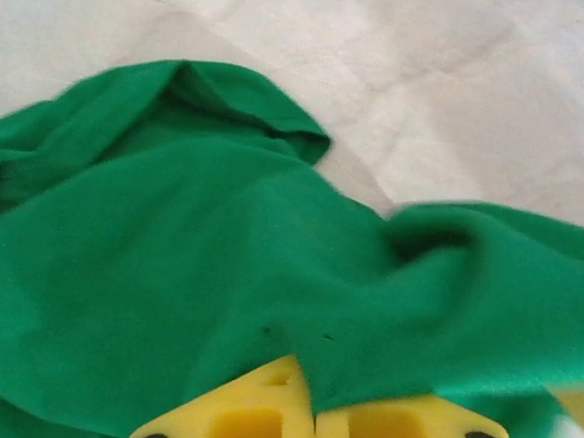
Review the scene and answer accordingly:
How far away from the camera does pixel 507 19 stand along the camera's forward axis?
0.375 metres

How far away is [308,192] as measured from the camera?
0.217 meters

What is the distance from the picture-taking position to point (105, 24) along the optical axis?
289 millimetres

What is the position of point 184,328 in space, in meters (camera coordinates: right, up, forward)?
(-0.046, -0.047, 0.207)

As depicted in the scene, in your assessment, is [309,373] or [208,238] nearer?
[309,373]

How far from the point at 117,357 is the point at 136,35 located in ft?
0.638

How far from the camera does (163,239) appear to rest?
220mm

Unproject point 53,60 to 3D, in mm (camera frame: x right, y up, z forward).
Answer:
(-139, 92, 277)

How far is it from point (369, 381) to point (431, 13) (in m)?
0.347

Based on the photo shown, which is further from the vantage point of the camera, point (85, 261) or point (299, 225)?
point (85, 261)

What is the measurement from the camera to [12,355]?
0.643ft

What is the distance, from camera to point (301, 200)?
8.20 inches

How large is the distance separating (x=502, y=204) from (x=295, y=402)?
0.305 m

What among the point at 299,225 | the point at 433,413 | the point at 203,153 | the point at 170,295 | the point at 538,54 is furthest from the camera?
the point at 538,54

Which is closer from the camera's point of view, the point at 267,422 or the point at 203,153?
the point at 267,422

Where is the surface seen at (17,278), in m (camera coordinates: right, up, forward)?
(-0.115, -0.025, 0.202)

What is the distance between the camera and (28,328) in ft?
0.658

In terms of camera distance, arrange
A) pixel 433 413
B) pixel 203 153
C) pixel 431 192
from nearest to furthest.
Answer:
1. pixel 433 413
2. pixel 203 153
3. pixel 431 192

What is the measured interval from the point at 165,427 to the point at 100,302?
158 mm

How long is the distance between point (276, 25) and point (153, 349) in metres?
0.224

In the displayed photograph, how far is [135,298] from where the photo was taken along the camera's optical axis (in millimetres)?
212

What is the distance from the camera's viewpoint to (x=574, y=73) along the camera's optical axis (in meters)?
0.381

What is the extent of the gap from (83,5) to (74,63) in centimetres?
4.0
